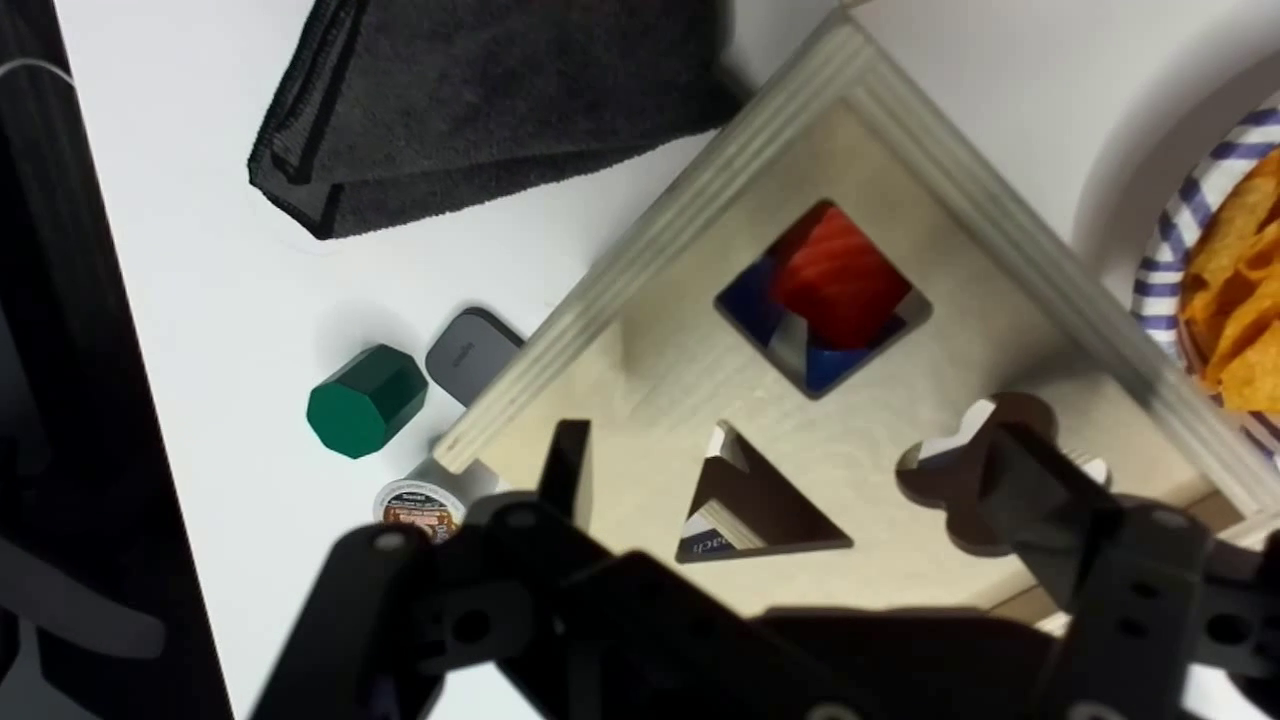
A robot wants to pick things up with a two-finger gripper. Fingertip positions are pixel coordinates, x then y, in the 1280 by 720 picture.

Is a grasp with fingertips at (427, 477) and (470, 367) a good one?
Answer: No

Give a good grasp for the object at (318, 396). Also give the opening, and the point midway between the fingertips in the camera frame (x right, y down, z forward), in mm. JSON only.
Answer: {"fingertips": [[328, 363], [436, 409]], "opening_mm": 57, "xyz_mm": [-126, 11, 351]}

